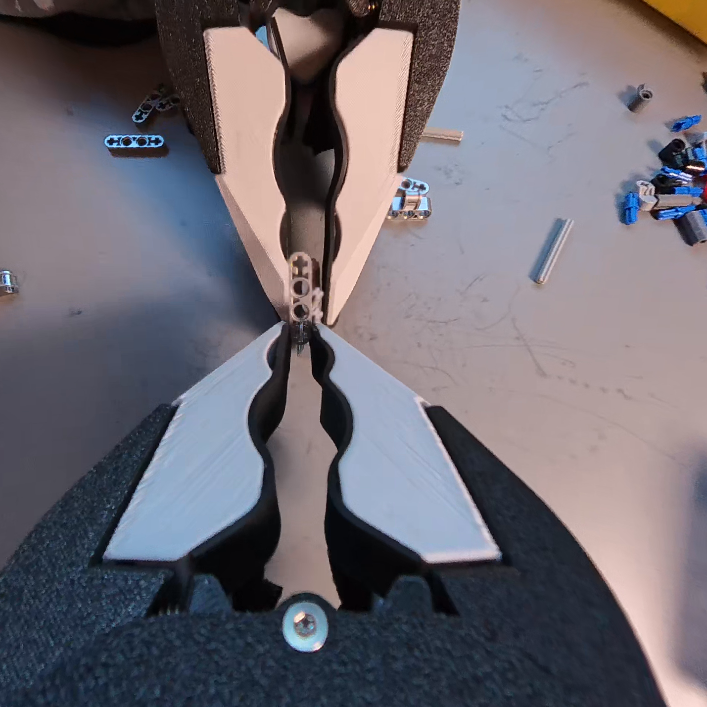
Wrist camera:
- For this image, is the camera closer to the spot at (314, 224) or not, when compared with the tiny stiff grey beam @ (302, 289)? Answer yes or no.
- no
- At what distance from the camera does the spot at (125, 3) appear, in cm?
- 21.4 centimeters
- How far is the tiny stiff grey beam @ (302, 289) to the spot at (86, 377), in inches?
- 4.3 inches
